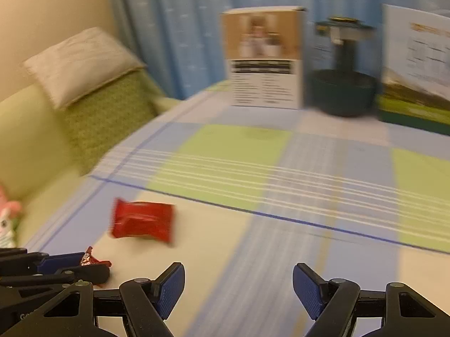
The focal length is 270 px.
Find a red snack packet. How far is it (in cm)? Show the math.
Pixel: (133, 219)
Edge pixels: (140, 236), (144, 202)
Span in pixels = √((144 - 140)² + (236 - 202)²) = 34 px
Physical span ≈ 3.3 cm
Distance = focal length · physical span / span in pixels = 270 · 3.3 / 34 = 26.2 cm
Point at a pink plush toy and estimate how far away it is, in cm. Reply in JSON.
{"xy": [10, 207], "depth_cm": 83.6}
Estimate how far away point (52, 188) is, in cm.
101.0
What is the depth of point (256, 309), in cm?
19.1
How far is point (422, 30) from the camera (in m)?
0.264
